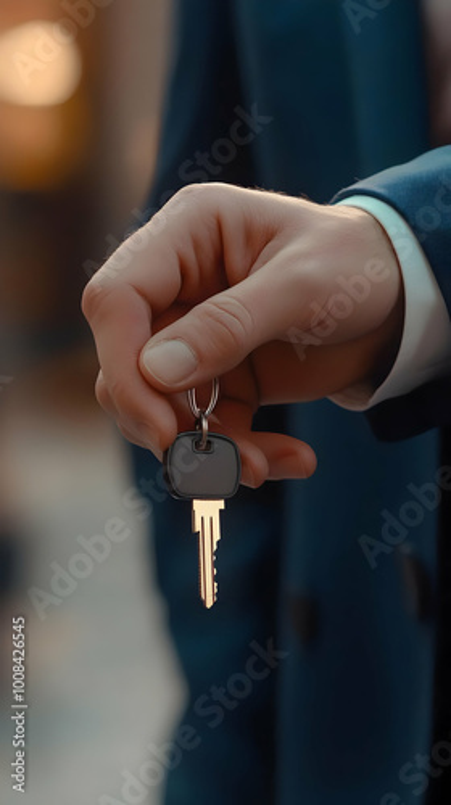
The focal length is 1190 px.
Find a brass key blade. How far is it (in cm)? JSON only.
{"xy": [206, 546], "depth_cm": 49.5}
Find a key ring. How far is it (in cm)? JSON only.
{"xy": [205, 412], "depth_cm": 46.8}
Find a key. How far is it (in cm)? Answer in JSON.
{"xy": [205, 491], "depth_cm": 45.8}
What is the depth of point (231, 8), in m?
0.696
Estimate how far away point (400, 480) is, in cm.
68.7
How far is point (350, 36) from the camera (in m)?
0.671
